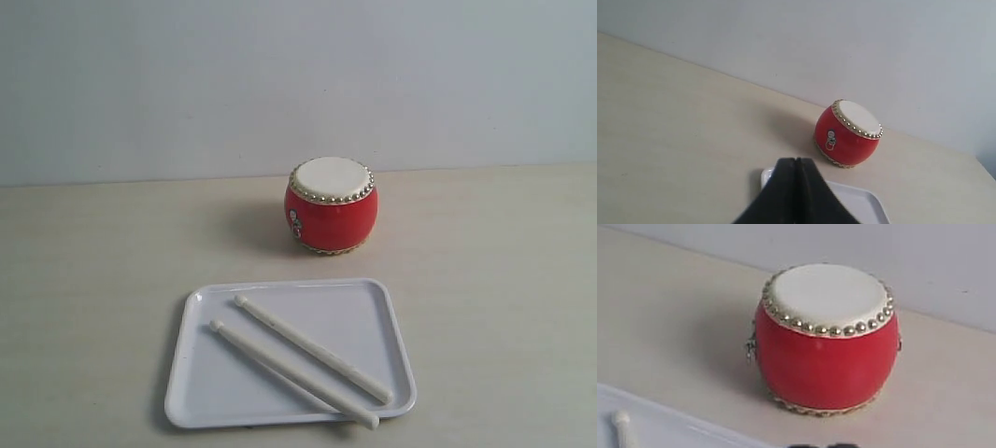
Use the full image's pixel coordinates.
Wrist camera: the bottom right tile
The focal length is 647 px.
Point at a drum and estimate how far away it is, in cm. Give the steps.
Location: (827, 340)
Opposite edges: (751, 339), (900, 339)
Size in the image = 900 − 751 = 149 px
True size ≈ 13.3 cm
Distance = focal length × true size ÷ size in the image = 647 × 13.3 ÷ 149 = 57.8 cm
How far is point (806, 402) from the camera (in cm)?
57.3
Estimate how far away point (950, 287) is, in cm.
71.5
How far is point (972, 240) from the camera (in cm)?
67.6
